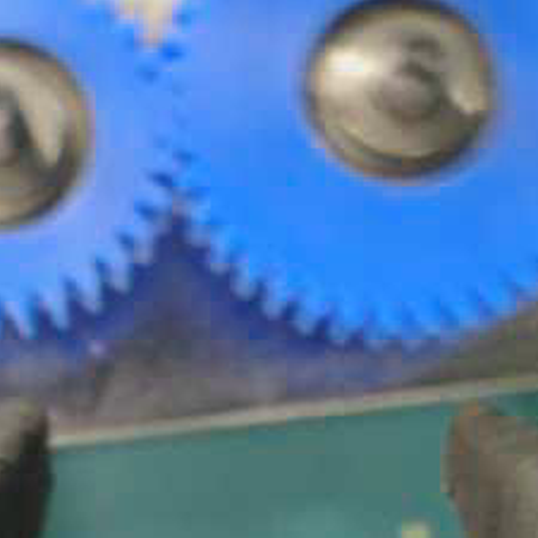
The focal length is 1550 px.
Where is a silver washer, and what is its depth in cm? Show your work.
Location: (398, 80)
Endpoints: (323, 137), (474, 36)
Apparent size = √((474 − 323)² + (137 − 36)²) = 182 px
Actual size ≈ 3.2 cm
Depth = focal length × actual size / apparent size = 1550 × 3.2 / 182 = 27.3 cm
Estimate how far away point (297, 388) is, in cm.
31.7
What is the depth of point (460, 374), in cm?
31.9
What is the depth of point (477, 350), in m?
0.32
